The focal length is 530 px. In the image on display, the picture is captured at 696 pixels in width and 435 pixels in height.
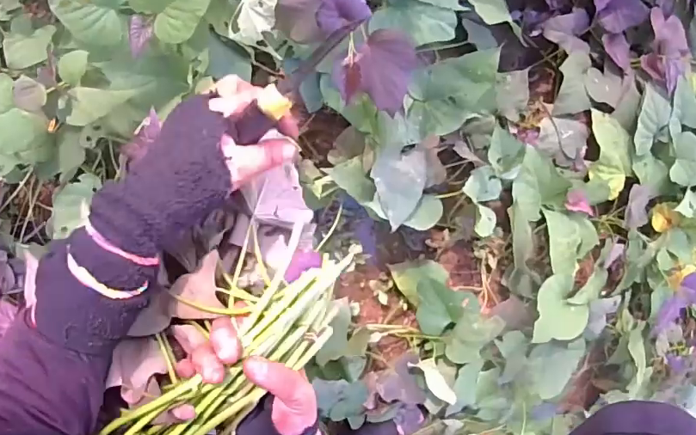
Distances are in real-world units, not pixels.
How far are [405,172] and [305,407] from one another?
0.512 m

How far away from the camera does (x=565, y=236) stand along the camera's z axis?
0.836 metres

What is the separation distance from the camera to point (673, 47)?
0.802 metres

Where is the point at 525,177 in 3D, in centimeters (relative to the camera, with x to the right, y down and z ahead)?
(31.0, -6.7, 88.8)

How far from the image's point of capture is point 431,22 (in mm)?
713

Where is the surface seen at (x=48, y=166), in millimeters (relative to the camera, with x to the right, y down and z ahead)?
(-461, -78, 723)

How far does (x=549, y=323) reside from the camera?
2.629 ft

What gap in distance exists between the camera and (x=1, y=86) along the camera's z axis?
1.692 ft

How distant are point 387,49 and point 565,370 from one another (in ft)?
2.216

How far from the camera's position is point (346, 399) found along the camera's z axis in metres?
0.929

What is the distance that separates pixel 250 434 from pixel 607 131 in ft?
2.574

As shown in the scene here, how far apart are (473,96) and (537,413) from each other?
54.5cm

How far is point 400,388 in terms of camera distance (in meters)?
0.906

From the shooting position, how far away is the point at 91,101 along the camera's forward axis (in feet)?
1.725

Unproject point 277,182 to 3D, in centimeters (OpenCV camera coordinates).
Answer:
(-5.7, -2.9, 42.6)

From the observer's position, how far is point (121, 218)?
1.009 feet
